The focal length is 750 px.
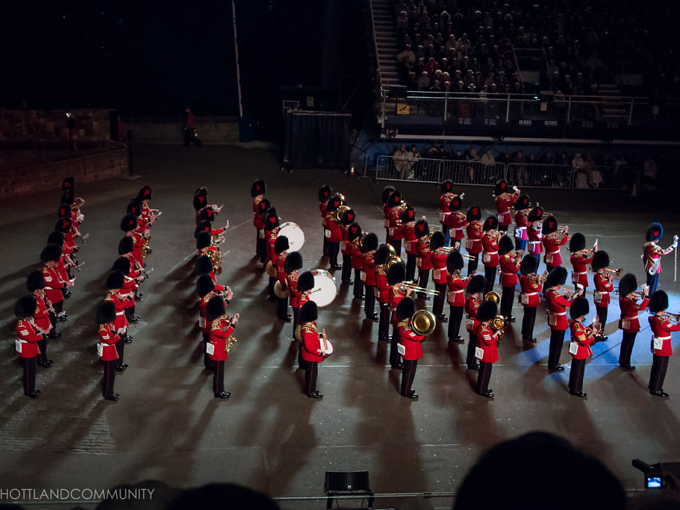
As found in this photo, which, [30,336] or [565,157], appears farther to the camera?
[565,157]

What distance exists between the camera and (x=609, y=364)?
10.9 meters

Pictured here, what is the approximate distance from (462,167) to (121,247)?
39.7 feet

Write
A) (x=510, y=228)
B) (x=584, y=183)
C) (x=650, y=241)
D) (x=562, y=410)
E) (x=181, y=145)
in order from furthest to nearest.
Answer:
(x=181, y=145) > (x=584, y=183) > (x=510, y=228) > (x=650, y=241) > (x=562, y=410)

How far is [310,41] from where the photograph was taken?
26028 mm

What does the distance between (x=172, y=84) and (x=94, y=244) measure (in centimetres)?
1205

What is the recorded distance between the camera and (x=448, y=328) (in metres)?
11.5

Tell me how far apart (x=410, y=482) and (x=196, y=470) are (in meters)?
2.30

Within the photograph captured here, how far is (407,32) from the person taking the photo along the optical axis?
23.2 metres

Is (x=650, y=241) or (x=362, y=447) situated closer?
(x=362, y=447)

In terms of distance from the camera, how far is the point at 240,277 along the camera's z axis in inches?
538

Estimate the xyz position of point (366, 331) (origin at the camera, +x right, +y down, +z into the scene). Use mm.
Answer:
(421, 1192, 11736)

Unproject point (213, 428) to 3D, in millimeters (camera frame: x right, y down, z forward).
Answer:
(-1500, 2056, 8854)

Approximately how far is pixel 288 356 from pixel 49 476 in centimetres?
380

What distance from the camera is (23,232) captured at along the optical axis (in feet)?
50.8

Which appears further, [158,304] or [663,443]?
[158,304]

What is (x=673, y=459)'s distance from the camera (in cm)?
862

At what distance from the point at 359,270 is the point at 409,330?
3.48 m

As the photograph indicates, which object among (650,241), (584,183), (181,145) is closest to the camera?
(650,241)

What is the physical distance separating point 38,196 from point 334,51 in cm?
1139

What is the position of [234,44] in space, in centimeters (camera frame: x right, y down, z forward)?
(-366, -731, 2603)

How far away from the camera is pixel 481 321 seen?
945 cm

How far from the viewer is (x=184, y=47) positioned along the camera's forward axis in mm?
25638
